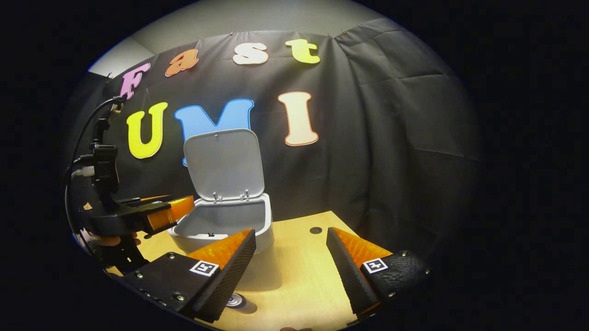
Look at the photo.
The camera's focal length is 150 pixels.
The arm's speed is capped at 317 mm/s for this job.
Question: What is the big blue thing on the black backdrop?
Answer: A letter M

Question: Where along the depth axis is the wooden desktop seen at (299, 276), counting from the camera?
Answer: around 32.4 cm

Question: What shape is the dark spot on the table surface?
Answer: Round

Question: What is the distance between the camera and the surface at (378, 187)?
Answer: around 70.9 cm

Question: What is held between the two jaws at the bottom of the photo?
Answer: Nothing is held; the jaws are open and apart.

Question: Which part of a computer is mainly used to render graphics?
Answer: The GPU, or graphics processor

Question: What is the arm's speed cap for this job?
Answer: The arm's speed is capped at 317 mm/s.

